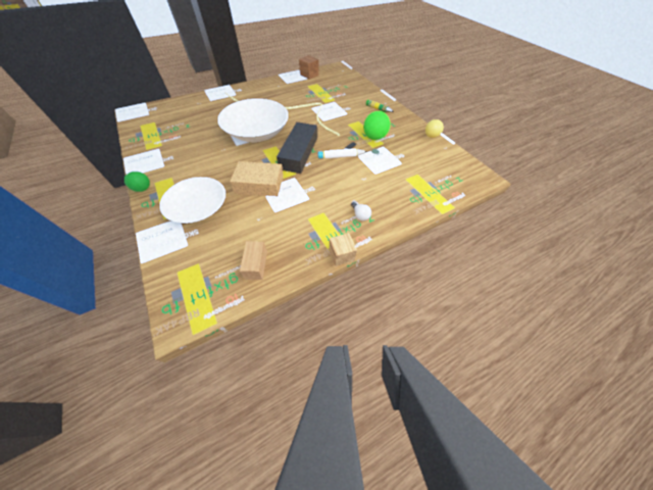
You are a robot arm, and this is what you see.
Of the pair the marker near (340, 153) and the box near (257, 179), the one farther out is the marker.
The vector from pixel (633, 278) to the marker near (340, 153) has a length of 79.9 inches.
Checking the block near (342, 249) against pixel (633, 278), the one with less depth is the block near (342, 249).
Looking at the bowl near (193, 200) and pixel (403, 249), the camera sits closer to the bowl near (193, 200).
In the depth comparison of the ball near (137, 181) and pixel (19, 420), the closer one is the ball near (137, 181).
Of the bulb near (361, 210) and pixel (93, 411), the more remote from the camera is pixel (93, 411).
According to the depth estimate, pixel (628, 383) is 45.2 inches from the camera.
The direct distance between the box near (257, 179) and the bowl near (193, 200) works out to 5.6 inches.
